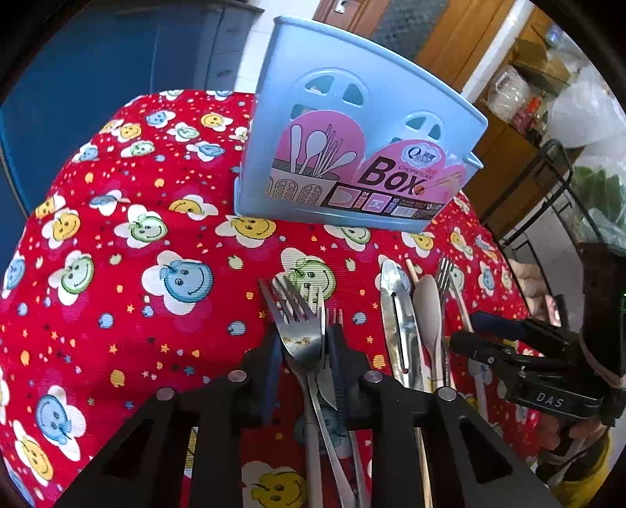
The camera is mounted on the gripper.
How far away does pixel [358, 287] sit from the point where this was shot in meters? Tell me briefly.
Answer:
In camera coordinates, pixel [358, 287] has a depth of 0.157 m.
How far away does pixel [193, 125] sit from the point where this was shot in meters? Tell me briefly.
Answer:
In camera coordinates, pixel [193, 125] has a depth of 0.219 m.
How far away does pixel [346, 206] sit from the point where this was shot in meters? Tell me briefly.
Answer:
In camera coordinates, pixel [346, 206] has a depth of 0.170 m.
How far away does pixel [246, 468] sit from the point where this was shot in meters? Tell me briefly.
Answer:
In camera coordinates, pixel [246, 468] has a depth of 0.081 m.
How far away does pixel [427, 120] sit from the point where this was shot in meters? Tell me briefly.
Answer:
In camera coordinates, pixel [427, 120] has a depth of 0.111 m.
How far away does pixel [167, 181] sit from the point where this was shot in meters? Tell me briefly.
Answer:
In camera coordinates, pixel [167, 181] has a depth of 0.167 m.
